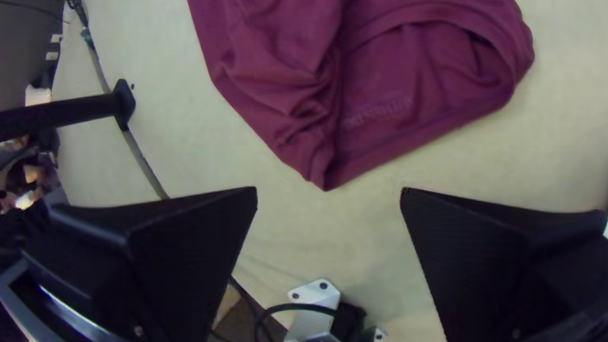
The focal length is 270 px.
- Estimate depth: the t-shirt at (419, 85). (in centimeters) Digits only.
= 17.2
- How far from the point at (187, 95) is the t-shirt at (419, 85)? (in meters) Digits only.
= 0.209
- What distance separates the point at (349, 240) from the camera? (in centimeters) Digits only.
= 23.5
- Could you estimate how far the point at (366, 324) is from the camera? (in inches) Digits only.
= 10.5
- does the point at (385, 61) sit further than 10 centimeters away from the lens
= yes
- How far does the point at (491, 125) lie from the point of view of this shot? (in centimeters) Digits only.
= 16.6
